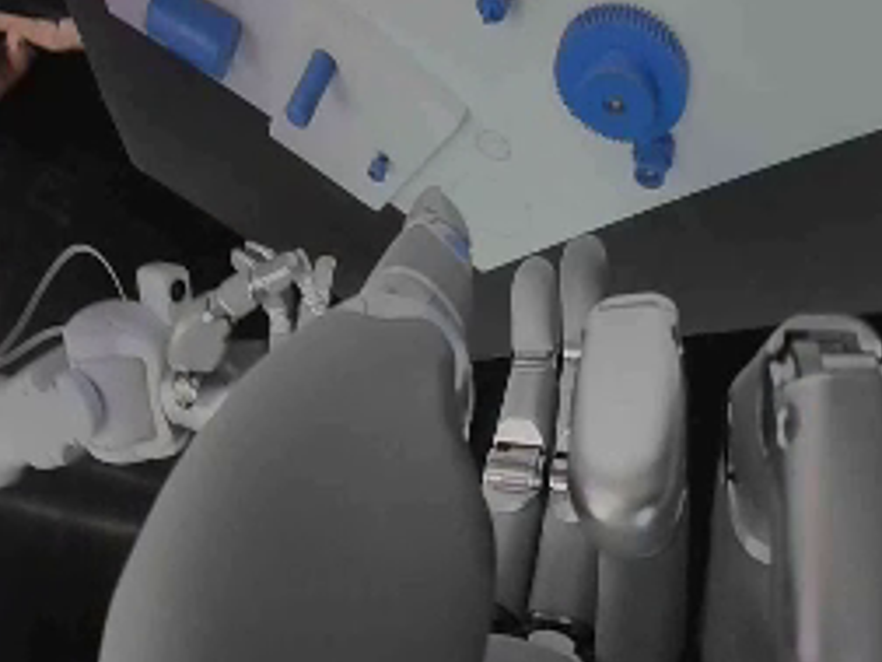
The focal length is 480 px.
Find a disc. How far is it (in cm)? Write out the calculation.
Location: (617, 78)
Edge pixels: (623, 8), (623, 138)
Span in pixels = 138 − 8 = 130 px
Physical span ≈ 4.7 cm
Distance = focal length × physical span / span in pixels = 480 × 4.7 / 130 = 17.4 cm
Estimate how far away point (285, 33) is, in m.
0.265
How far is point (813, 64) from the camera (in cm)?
13.9
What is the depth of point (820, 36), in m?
0.129
